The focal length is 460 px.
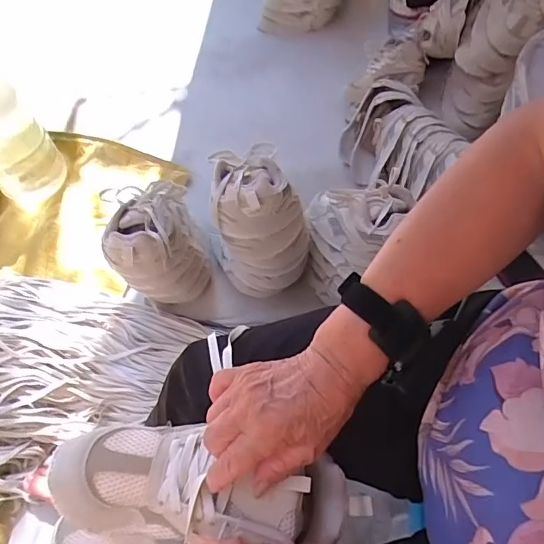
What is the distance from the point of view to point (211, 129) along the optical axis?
1762mm

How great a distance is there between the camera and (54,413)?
765 millimetres

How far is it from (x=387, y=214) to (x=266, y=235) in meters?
0.180

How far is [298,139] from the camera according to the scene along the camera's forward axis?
160.7 centimetres

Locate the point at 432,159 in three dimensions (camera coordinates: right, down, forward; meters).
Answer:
(0.310, -0.218, 0.889)

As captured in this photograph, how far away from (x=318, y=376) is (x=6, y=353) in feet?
2.094

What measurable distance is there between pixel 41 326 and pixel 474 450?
0.752m

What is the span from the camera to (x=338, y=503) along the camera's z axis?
1.262 ft

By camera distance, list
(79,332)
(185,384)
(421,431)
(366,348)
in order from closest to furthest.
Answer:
(366,348), (421,431), (185,384), (79,332)

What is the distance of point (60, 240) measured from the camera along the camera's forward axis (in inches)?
40.76

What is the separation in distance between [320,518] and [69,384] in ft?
1.784

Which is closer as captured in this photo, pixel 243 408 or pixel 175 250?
pixel 243 408

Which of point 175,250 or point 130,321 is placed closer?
point 175,250

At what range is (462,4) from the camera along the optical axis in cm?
110.6

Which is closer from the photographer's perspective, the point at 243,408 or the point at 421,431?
the point at 243,408

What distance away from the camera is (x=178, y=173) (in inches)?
42.60

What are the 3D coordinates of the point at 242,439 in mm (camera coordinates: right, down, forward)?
(-21, 115, 316)

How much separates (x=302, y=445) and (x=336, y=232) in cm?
46.7

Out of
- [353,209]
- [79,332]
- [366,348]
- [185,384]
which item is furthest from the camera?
[79,332]

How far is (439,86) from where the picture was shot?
1.137 m

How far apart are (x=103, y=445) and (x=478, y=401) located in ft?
0.903

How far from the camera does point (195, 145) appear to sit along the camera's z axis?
182.9 cm

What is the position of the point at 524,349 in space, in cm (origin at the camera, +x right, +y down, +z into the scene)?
(16.1, 4.9, 29.4)
